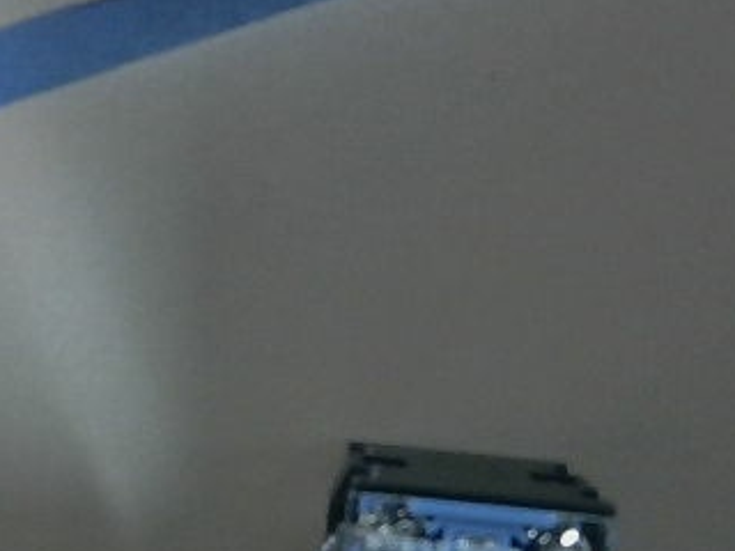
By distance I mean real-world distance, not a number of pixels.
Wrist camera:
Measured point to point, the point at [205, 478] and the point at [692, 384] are 7.2 centimetres apart.
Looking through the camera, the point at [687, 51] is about 15.2 centimetres away.
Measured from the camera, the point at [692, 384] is 15.5 centimetres away.
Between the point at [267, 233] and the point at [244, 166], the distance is 1.0 centimetres.
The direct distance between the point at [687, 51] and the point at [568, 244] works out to 3.1 centimetres.
